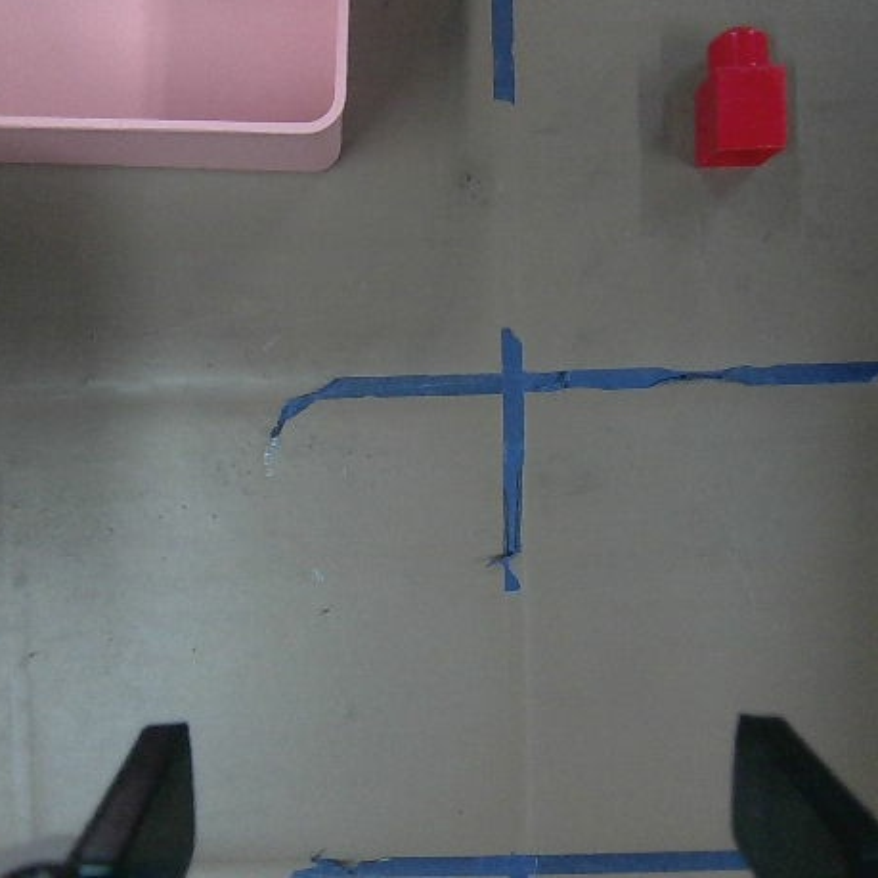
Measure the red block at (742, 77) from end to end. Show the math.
Actual span ≈ 6.0 cm
Edges: (742, 27), (742, 165)
Span in the image = 165 − 27 = 138 px
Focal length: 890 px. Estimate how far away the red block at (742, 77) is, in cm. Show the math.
Distance = focal length × actual span ÷ span in the image = 890 × 6.0 ÷ 138 = 38.7 cm
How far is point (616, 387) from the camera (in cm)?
43.1
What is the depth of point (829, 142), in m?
0.424
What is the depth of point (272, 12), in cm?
42.2
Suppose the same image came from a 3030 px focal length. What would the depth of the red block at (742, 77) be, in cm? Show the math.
Distance = focal length × actual span ÷ span in the image = 3030 × 6.0 ÷ 138 = 131.7 cm
